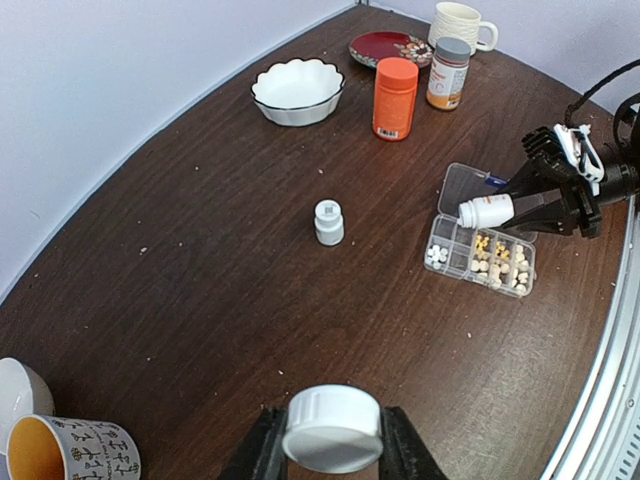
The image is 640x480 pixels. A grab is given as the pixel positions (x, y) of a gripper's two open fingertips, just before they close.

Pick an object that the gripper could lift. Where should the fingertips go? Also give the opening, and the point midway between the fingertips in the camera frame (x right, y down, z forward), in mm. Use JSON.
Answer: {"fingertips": [[368, 84], [423, 91]], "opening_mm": 72, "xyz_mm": [85, -207, 389]}

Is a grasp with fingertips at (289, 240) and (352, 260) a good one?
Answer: No

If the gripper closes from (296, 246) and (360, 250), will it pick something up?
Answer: No

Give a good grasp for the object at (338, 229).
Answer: [[307, 229], [352, 225]]

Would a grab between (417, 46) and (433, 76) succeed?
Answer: No

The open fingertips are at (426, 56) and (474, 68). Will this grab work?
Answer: Yes

